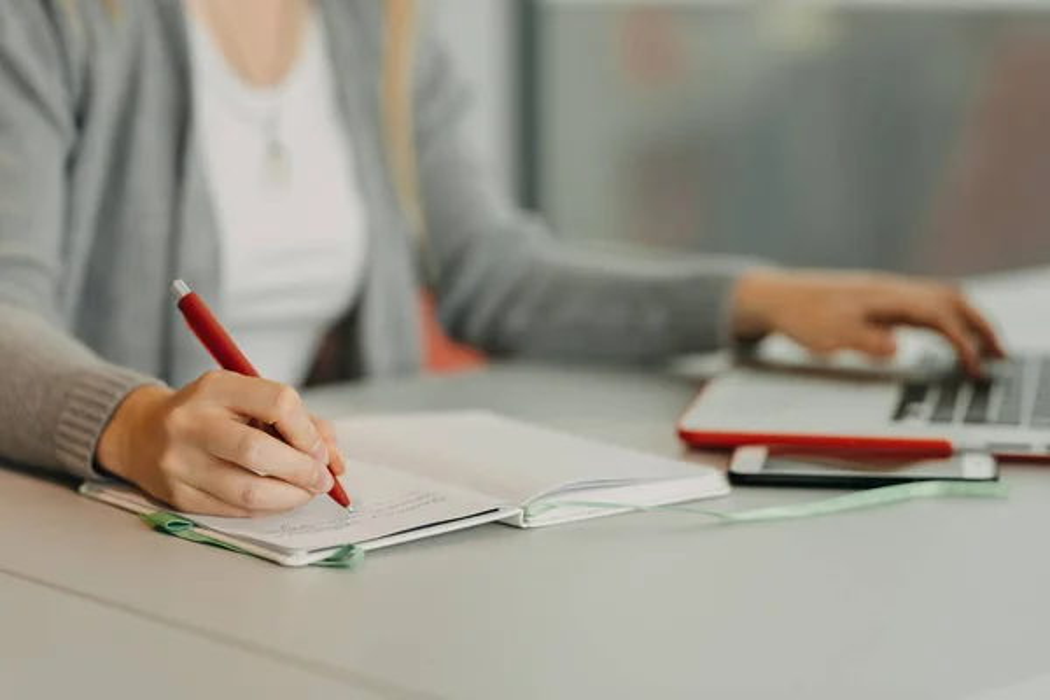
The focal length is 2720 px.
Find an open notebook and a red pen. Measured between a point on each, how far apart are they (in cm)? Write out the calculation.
Open notebook: pixel (448, 485), depth ≈ 123.5 cm
Red pen: pixel (224, 350), depth ≈ 122.2 cm
Difference in the image plane ≈ 11.7 cm
Depth difference = 123.5 - 122.2 = 1.3 cm
Straight-line distance = √(difference in the image plane² + depth difference²) = √(11.7² + 1.3²) = 11.8 cm
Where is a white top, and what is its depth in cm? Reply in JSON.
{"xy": [277, 205], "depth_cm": 164.6}
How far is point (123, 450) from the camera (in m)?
1.238
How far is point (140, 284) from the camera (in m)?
1.589
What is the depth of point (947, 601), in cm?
110.7
